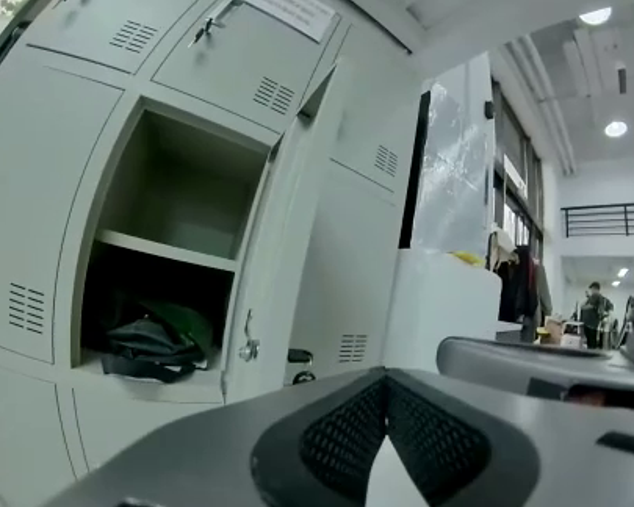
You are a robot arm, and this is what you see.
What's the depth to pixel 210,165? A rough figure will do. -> 0.64 meters.
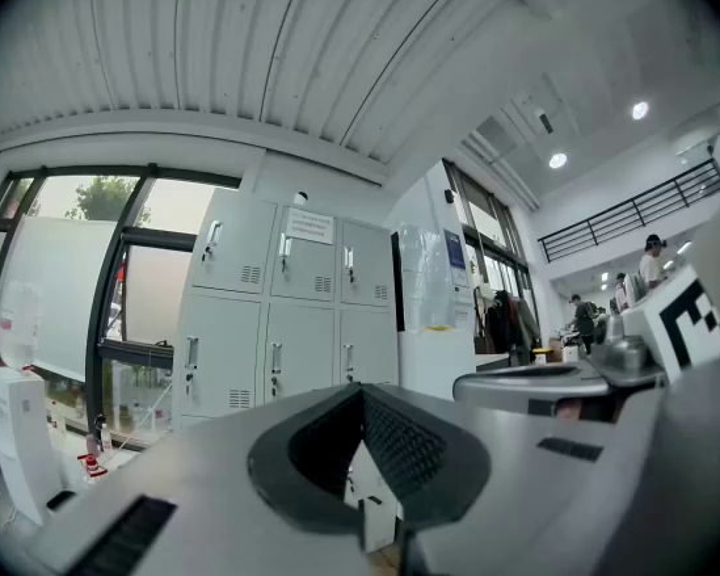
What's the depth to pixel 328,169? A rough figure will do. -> 1.64 meters.
